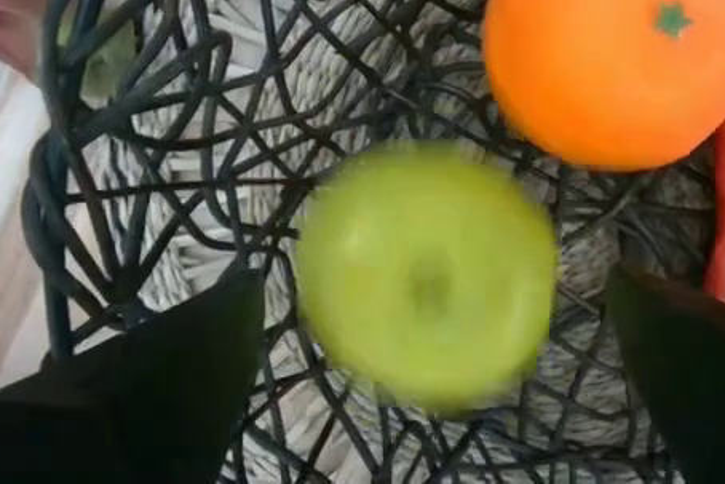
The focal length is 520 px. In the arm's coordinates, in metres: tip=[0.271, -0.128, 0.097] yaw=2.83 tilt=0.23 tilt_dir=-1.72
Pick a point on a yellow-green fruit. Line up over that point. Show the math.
Yellow-green fruit: at (423, 275)
Where the gripper would land: (431, 263)
Offset right in the image ≈ -0.002 m
Offset up in the image ≈ -0.004 m
Image right, in the arm's axes = (cos(yaw), sin(yaw)) = (cos(2.83), sin(2.83)) = (-0.952, 0.307)
Image up, in the arm's axes = (-sin(yaw), cos(yaw)) = (-0.307, -0.952)
Move = offset right × image right + offset up × image up = -0.002 × (-0.952, 0.307) + (-0.004) × (-0.307, -0.952) = (0.003, 0.003) m
New position = tip + move = (0.271, -0.128) + (0.003, 0.003) = (0.274, -0.125) m
Distance to move = √(0.003² + 0.003²) = 0.004 m
Already lined up (within 0.02 m)? 0.004 < 0.02, so yes
